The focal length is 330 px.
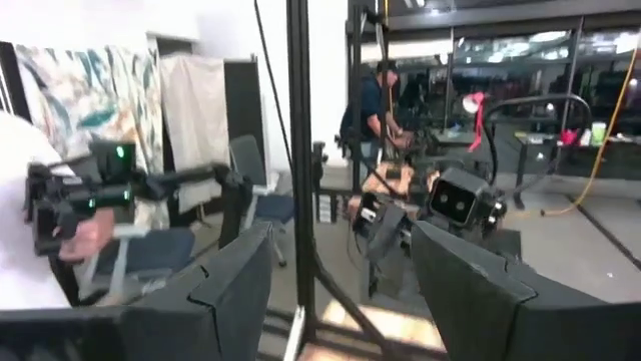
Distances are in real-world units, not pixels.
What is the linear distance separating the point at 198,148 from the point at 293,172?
2.889 m

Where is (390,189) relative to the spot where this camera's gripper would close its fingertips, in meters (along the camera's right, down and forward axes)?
(0.424, 0.046, 1.881)

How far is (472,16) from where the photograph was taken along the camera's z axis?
178.88 inches

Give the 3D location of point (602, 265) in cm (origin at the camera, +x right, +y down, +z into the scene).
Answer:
(238.5, 73.0, 271.4)

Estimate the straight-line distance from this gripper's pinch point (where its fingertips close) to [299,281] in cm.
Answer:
72.0

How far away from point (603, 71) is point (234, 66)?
452.6 cm

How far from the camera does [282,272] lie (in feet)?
8.941

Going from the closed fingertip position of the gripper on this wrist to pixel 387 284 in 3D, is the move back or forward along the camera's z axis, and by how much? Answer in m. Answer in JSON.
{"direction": "forward", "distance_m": 1.969}

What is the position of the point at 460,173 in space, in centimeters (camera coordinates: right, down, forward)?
(15.3, -0.5, 35.2)

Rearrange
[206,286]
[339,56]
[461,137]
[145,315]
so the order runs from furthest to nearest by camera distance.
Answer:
[339,56] → [461,137] → [206,286] → [145,315]

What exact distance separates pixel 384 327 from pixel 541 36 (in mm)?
4914

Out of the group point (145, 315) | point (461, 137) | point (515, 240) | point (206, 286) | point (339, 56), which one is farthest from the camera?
point (339, 56)

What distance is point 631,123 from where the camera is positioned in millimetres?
3908

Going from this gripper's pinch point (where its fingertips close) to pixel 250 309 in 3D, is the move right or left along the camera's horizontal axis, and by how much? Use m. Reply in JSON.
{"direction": "left", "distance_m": 0.027}

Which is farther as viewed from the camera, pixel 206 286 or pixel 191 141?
pixel 191 141

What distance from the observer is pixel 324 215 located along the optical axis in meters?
2.049

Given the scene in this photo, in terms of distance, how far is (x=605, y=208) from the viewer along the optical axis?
12.772 ft

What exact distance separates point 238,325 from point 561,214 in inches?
183.25

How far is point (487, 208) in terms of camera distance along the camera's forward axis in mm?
332

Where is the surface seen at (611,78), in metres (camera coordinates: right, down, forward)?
(3.630, -1.232, 4.005)

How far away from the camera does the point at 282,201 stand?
3.092m

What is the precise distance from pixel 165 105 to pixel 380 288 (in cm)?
249.6

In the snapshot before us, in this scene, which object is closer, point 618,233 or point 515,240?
point 515,240

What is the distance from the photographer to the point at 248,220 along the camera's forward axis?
280.1 centimetres

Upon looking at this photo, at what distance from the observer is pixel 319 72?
13.196 feet

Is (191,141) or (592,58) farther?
(592,58)

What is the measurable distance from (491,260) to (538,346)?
0.023 metres
